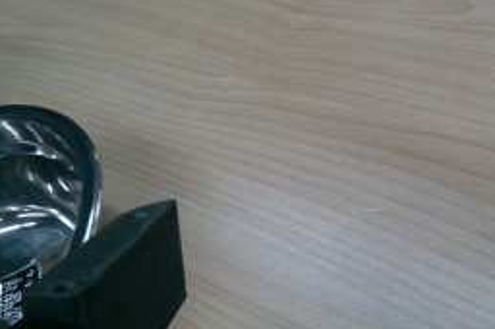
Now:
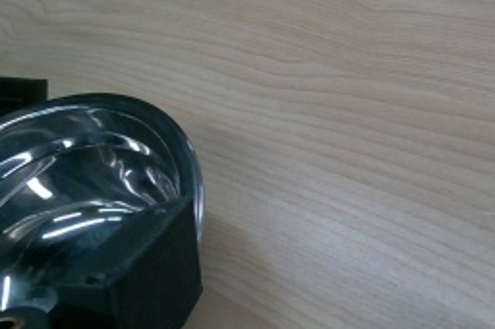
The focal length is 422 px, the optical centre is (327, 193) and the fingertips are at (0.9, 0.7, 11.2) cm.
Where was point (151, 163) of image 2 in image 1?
[64, 171]
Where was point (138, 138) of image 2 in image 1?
[53, 147]
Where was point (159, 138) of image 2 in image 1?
[69, 147]
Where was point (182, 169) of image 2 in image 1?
[86, 176]
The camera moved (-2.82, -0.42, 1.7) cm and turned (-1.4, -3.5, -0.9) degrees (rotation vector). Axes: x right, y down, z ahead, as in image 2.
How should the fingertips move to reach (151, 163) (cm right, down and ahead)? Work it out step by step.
Same point in image 1: (64, 171)
Lens distortion: small
Without the rotation = (64, 171) rotated by (1.4, 3.5, 0.9) degrees = (99, 158)
Shift in x = 99 − 151 = -52 px
Pixels from centre = 99 − 327 = -228 px
Depth = (focal length × move right − pixels from centre × move ahead) / shift = (422 × (-2.82) − (-228) × 1.7) / (-52) = (-1190.04 − (-387.6)) / (-52) = -802.44 / (-52) = 15.4 cm
Right of the camera = (x − centre x) × depth / focal length = (151 − 327) × 15.4 / 422 = -6.4 cm
Down from the camera = (y − centre y) × depth / focal length = (163 − 193) × 15.4 / 422 = -1.1 cm
From the fingertips = (right, down, depth) − fingertips = (-6.4, -1.1, 15.4) − (0.9, 0.7, 11.2) = (-7.3, -1.8, 4.2) cm
Between the fingers? no
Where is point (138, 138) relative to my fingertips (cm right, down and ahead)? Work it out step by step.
Same point in image 1: (53, 147)
Lens distortion: small
Without the rotation = (53, 147) rotated by (1.4, 3.5, 0.9) degrees = (88, 134)
Shift in x = 88 − 138 = -50 px
Pixels from centre = 88 − 327 = -239 px
Depth = (focal length × move right − pixels from centre × move ahead) / shift = (422 × (-2.82) − (-239) × 1.7) / (-50) = (-1190.04 − (-406.3)) / (-50) = -783.74 / (-50) = 15.7 cm
Right of the camera = (x − centre x) × depth / focal length = (138 − 327) × 15.7 / 422 = -7.0 cm
Down from the camera = (y − centre y) × depth / focal length = (138 − 193) × 15.7 / 422 = -2.0 cm
From the fingertips = (right, down, depth) − fingertips = (-7.0, -2.0, 15.7) − (0.9, 0.7, 11.2) = (-7.9, -2.7, 4.5) cm
Between the fingers? no
